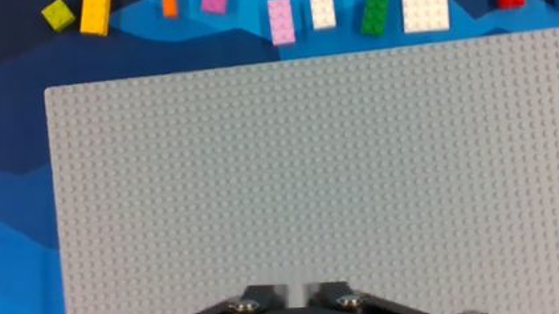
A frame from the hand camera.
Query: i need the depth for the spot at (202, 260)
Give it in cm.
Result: 37.6 cm
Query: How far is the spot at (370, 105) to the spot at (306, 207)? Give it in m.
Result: 0.074 m
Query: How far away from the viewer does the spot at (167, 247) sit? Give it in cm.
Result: 37.8 cm
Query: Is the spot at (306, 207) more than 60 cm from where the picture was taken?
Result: nope
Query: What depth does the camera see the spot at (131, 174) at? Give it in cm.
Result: 37.8 cm
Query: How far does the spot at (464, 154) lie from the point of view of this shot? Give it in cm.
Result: 35.7 cm
